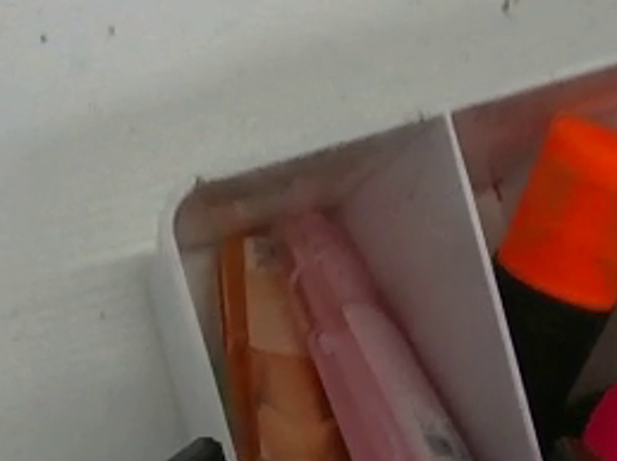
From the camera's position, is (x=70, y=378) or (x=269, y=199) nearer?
(x=269, y=199)

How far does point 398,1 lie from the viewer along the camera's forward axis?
26.1cm

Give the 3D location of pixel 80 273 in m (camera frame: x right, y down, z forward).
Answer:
(-0.054, 0.011, 0.230)

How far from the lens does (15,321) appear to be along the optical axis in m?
0.225

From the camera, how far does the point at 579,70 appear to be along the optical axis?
15.4cm

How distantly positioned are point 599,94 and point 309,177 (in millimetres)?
56

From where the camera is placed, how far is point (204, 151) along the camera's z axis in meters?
0.242

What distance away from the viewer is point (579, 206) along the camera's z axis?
17.8 centimetres

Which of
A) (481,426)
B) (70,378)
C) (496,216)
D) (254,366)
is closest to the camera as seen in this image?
(481,426)

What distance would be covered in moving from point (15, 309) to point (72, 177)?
1.34 inches

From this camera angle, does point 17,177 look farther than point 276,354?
Yes

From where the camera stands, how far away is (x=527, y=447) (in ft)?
0.496

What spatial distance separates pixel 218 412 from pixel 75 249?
0.272 ft

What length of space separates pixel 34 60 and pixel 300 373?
0.356ft

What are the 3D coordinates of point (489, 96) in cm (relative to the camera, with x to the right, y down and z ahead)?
(3.0, -2.2, 15.7)

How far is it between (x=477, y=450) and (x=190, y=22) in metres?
0.137

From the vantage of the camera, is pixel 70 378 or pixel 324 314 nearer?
pixel 324 314

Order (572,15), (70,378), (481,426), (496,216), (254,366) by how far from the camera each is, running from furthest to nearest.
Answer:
(572,15), (496,216), (70,378), (254,366), (481,426)

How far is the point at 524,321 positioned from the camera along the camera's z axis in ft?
0.622

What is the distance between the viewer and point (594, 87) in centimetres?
16.2

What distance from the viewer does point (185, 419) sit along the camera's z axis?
22.6 centimetres

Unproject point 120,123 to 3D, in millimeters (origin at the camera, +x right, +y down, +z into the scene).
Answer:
(-45, -25, 239)
